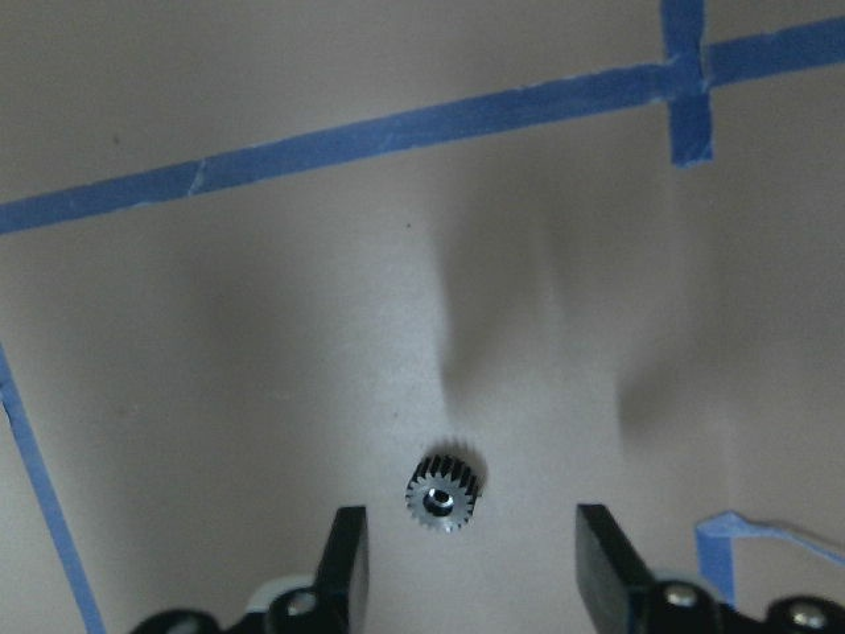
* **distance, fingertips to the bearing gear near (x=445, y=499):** 35 mm
